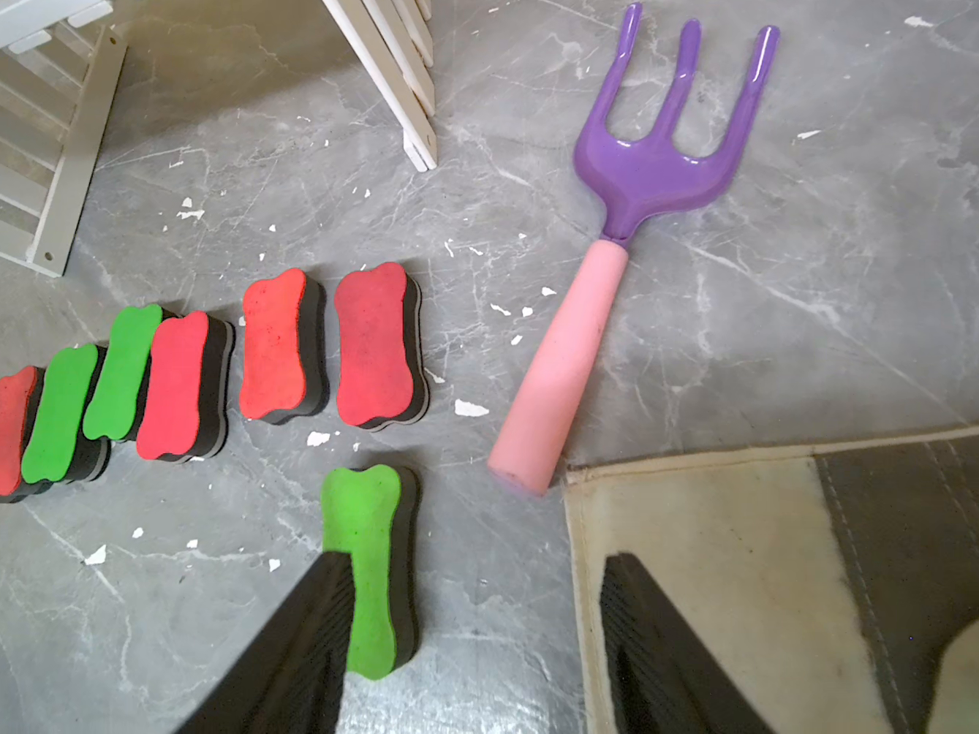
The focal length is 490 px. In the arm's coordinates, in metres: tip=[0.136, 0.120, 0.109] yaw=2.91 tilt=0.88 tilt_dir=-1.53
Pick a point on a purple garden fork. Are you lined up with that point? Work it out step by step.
Purple garden fork: at (648, 160)
Spot straight below the gripper: (556, 543)
Gap right in the image ≈ 0.053 m
Gap up in the image ≈ 0.151 m
Image right, in the arm's axes = (cos(yaw), sin(yaw)) = (cos(2.91), sin(2.91)) = (-0.973, 0.230)
Image up, in the arm's axes = (-sin(yaw), cos(yaw)) = (-0.230, -0.973)
Move = gap right × image right + gap up × image up = 0.053 × (-0.973, 0.230) + 0.151 × (-0.230, -0.973) = (-0.086, -0.135) m
Target = tip + move = (0.136, 0.120) + (-0.086, -0.135) = (0.050, -0.015) m
Distance to move = √((-0.086)² + (-0.135)²) = 0.160 m
Lined up (within 0.02 m)? 0.160 ≥ 0.02, so no
